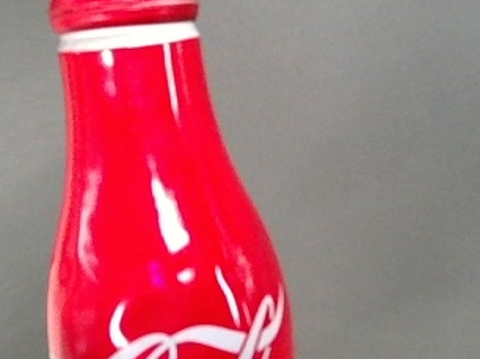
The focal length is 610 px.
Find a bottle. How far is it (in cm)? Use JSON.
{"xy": [171, 347], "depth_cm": 10.1}
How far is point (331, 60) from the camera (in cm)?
32.2
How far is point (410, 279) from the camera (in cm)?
35.0
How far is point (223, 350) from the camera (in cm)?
10.3
